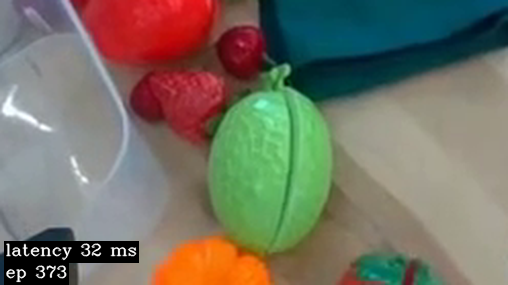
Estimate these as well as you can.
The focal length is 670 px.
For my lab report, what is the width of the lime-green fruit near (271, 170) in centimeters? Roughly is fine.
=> Probably around 5 cm.
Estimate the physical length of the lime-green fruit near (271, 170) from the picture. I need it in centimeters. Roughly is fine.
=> Somewhere around 8 cm.
